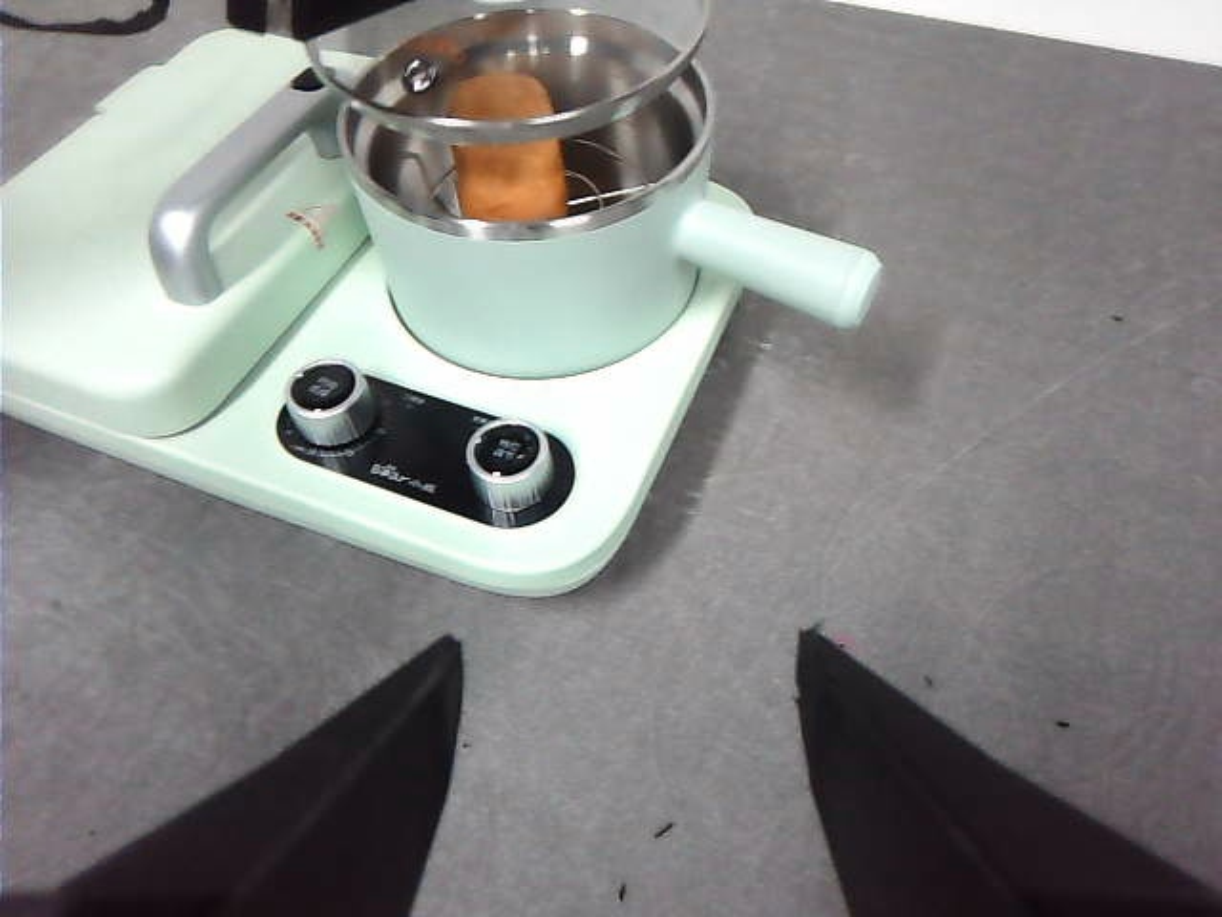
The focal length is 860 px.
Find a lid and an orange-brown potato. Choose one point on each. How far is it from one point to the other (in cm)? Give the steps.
Lid: pixel (608, 56), depth ≈ 40.1 cm
Orange-brown potato: pixel (506, 180), depth ≈ 35.6 cm
Difference in the image plane ≈ 8.3 cm
Depth difference = 40.1 − 35.6 = 4.5 cm
Straight-line distance = √(difference in the image plane² + depth difference²) = √(8.3² + 4.5²) = 9.4 cm
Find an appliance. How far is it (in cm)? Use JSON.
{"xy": [455, 396], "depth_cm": 38.5}
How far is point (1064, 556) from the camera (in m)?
0.393
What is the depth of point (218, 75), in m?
0.480
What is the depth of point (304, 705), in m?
0.359
